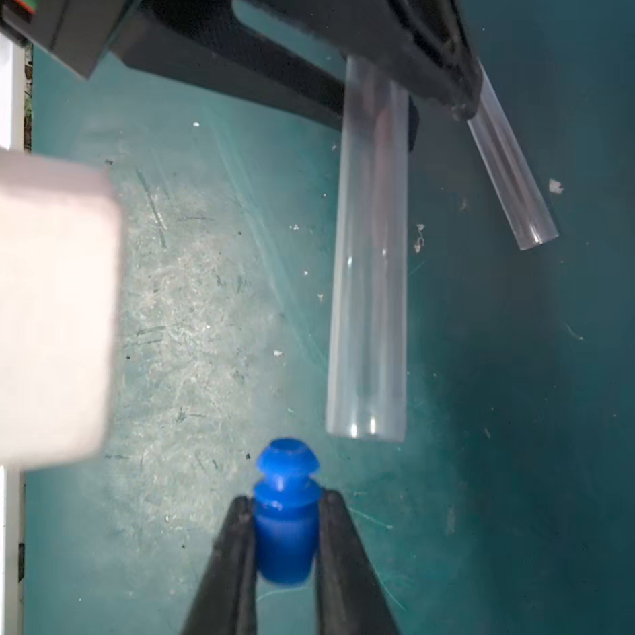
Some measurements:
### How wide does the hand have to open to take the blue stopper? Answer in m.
~0.012m

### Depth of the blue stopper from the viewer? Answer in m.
~0.085m

